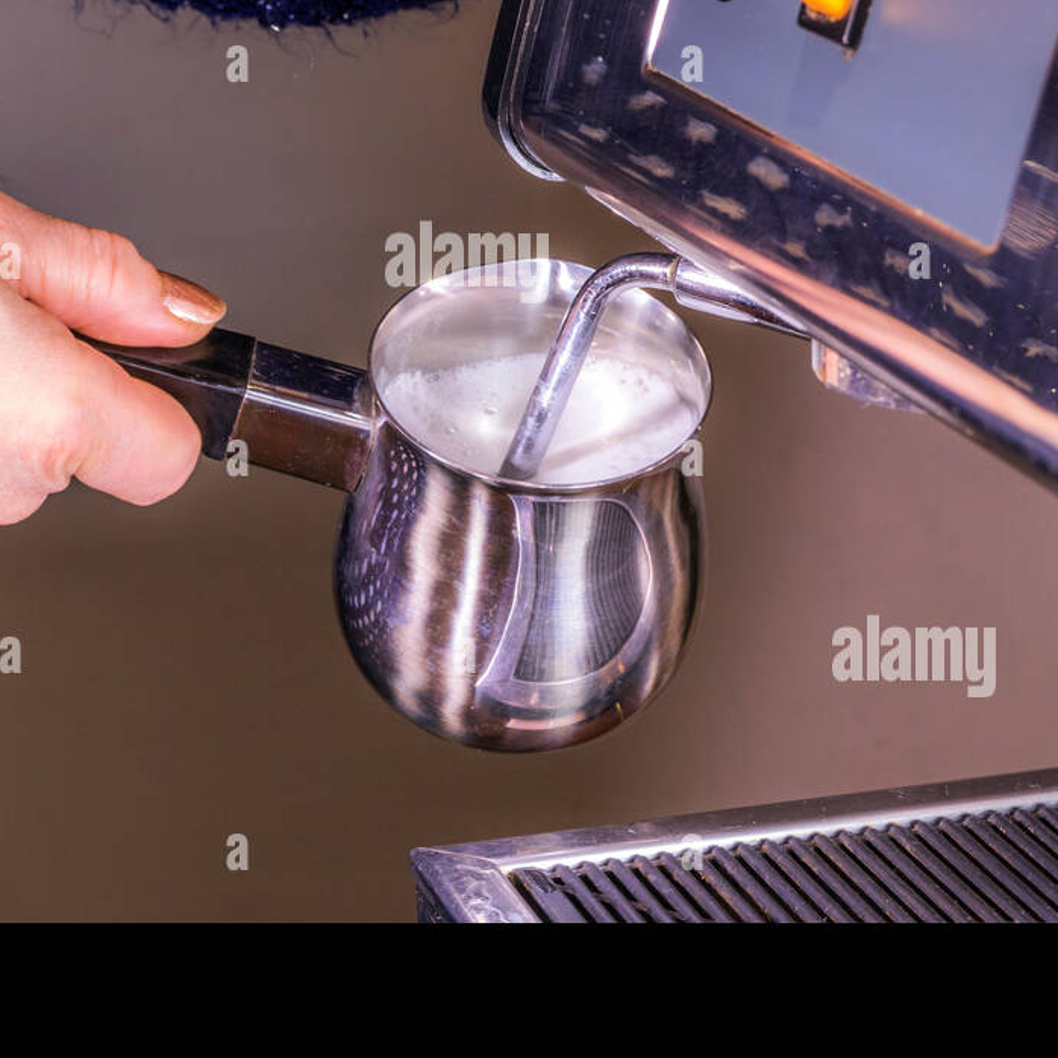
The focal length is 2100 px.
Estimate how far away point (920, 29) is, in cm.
42.7
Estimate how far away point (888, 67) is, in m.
0.433
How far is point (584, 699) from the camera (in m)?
0.565
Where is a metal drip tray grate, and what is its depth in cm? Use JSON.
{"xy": [895, 866], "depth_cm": 58.1}
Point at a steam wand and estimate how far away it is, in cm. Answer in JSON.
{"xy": [591, 322], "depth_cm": 55.7}
